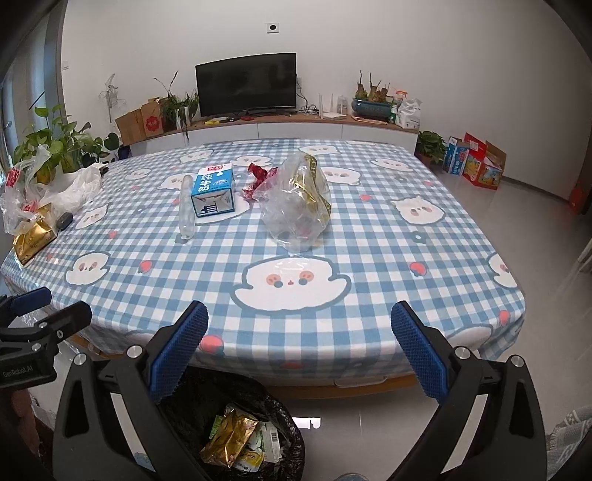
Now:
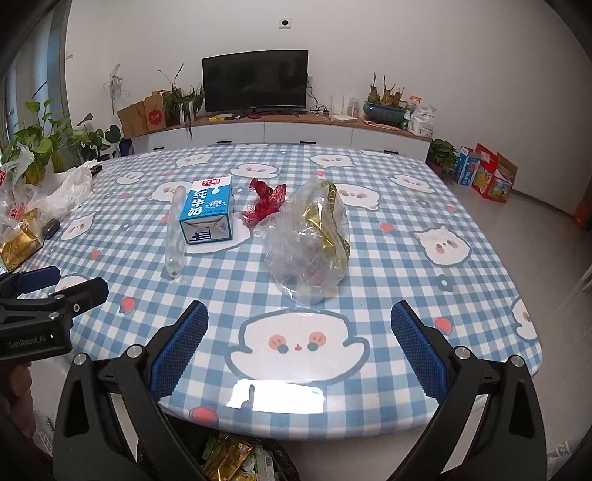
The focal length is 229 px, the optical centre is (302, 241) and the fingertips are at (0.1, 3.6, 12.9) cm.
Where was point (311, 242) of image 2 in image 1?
[298, 201]
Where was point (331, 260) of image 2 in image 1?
[315, 214]
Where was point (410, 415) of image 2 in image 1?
[393, 338]
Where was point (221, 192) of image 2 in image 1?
[224, 174]
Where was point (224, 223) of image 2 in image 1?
[228, 197]
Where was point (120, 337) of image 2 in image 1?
[138, 291]
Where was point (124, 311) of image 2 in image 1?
[142, 271]
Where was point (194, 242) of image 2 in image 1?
[203, 214]
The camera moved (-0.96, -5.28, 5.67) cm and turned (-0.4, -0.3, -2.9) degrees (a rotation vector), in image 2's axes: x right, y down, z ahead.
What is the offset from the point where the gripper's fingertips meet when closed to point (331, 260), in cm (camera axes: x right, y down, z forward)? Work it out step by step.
Match in image 1: (315, 214)
Lens distortion: small
Without the rotation = (315, 214) rotated by (0.4, 0.3, 2.9) degrees = (318, 213)
Parallax in y = 213 - 260 = -47 px
Pixels from centre = 213 - 241 = -28 px
Depth = (focal length · move down - pixels from centre · move ahead) / parallax = (229 · (-5.28) - (-28) · 5.67) / (-47) = (-1209.12 - (-158.76)) / (-47) = -1050.36 / (-47) = 22.3 cm
Right of the camera = (x - centre x) · depth / focal length = (331 - 302) · 22.3 / 229 = 2.8 cm
Down from the camera = (y - centre y) · depth / focal length = (260 - 241) · 22.3 / 229 = 1.9 cm
Offset = (right, down, depth) - fingertips = (2.8, 1.9, 22.3) - (0.1, 3.6, 12.9) = (2.7, -1.7, 9.4) cm
Is that point where the fingertips would close? no
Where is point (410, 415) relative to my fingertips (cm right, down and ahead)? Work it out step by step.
Match in image 1: (393, 338)
Lens distortion: too large to triangulate
Depth by eye ≈ 13.6 cm
Right of the camera ≈ 9.3 cm
Down from the camera ≈ 14.9 cm
Offset = (right, down, depth) - fingertips = (9.3, 14.9, 13.6) - (0.1, 3.6, 12.9) = (9.2, 11.3, 0.7) cm
Is that point where the fingertips would close? no
